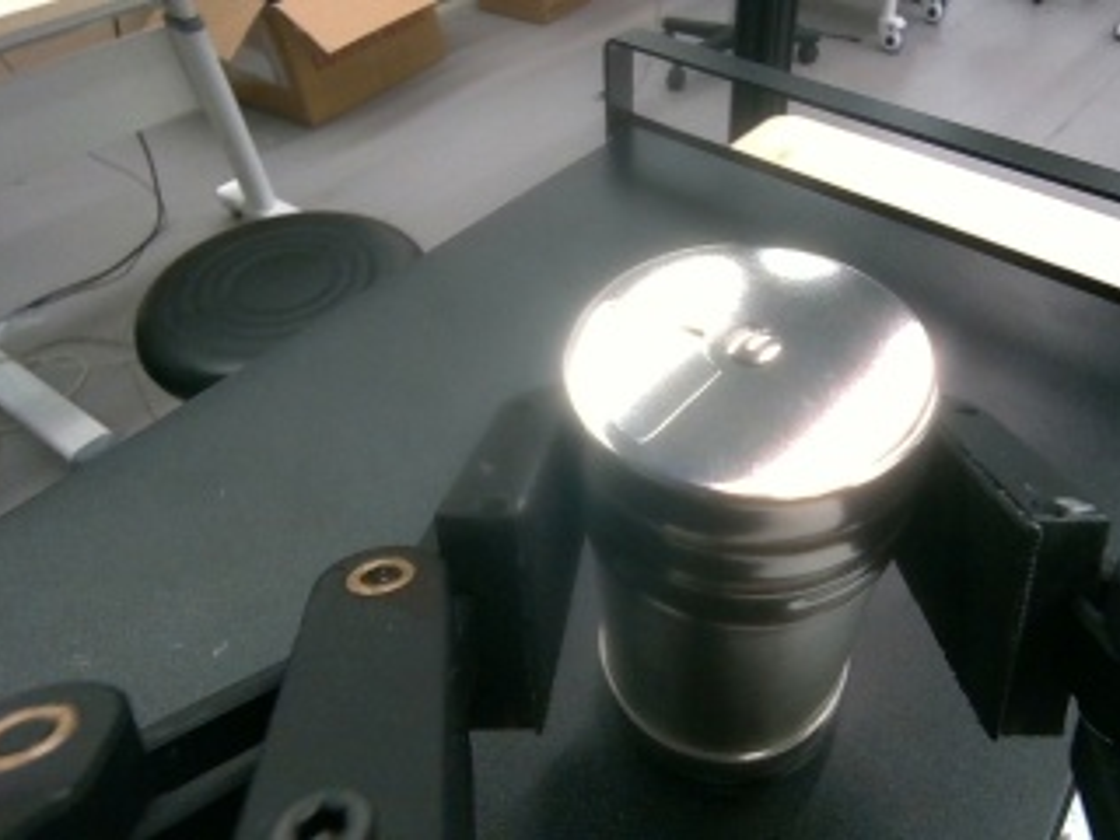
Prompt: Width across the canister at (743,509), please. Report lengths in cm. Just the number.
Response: 3

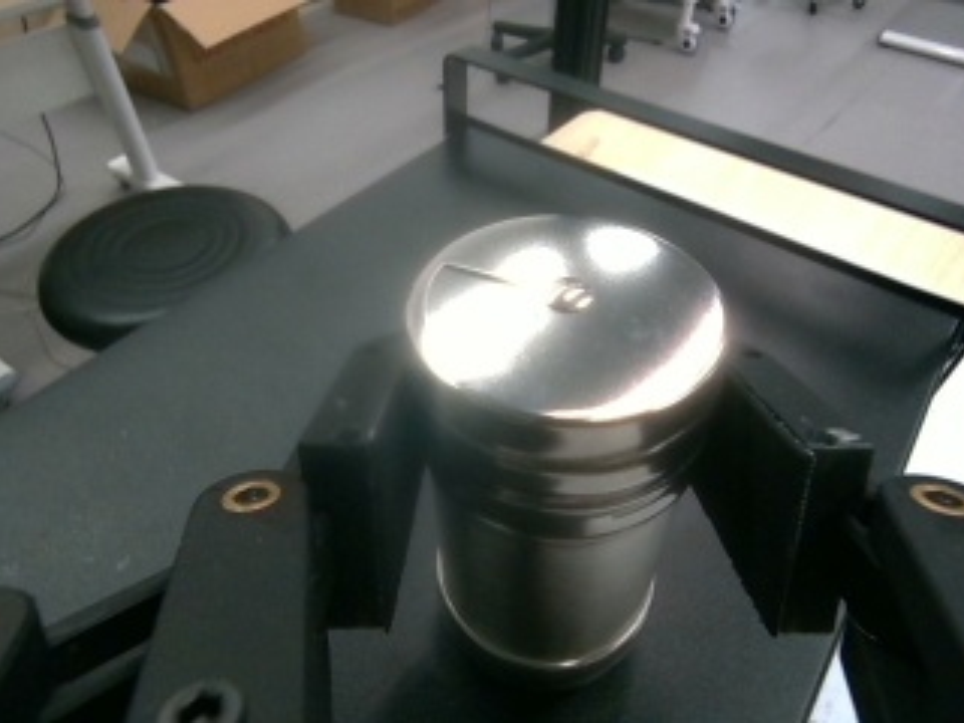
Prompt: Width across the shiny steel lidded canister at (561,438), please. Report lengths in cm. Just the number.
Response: 3

